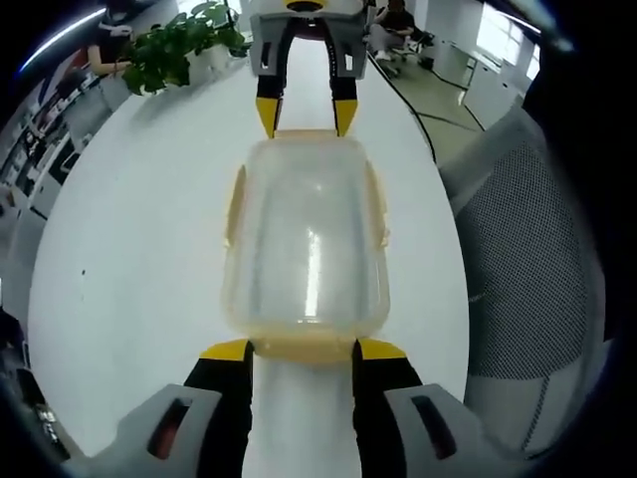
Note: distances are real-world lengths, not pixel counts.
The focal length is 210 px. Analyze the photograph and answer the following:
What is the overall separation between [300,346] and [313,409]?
10.2cm

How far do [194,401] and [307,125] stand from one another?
350 millimetres

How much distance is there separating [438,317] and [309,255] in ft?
0.488

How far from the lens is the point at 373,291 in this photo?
180 millimetres

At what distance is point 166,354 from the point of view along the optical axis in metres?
0.169

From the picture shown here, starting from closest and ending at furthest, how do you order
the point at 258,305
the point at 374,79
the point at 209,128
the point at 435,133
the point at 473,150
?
the point at 258,305 → the point at 473,150 → the point at 209,128 → the point at 374,79 → the point at 435,133

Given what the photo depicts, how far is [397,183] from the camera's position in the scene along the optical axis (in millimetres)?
250

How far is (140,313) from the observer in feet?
0.615

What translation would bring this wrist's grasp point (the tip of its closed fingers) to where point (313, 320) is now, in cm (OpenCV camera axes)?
(0.3, 1.4, 4.2)

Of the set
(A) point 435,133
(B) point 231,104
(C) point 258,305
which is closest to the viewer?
(C) point 258,305

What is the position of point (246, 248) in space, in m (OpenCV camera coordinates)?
(-0.062, 0.006, 0.191)

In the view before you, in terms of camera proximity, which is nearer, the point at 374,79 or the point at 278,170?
the point at 278,170

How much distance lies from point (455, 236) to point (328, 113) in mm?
280

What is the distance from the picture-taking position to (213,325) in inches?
7.29

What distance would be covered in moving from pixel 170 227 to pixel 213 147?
0.487 ft

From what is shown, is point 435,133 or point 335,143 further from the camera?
point 435,133

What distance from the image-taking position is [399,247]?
0.702 ft

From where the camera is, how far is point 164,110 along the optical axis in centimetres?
39.9

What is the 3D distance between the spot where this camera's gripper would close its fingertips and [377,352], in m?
0.049

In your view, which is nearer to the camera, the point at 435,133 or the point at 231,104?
the point at 231,104

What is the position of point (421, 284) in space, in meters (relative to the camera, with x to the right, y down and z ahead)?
(0.113, 0.044, 0.197)

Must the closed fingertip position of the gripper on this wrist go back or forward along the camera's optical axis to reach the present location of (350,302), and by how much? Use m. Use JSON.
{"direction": "forward", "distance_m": 0.050}

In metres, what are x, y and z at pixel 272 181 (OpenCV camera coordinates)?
(-0.043, -0.063, 0.212)

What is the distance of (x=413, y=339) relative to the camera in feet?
0.571

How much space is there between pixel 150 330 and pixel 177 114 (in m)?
0.482

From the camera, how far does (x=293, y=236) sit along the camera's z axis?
0.636 ft

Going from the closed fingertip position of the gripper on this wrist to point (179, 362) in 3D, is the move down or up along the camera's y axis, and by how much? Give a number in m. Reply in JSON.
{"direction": "down", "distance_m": 0.080}
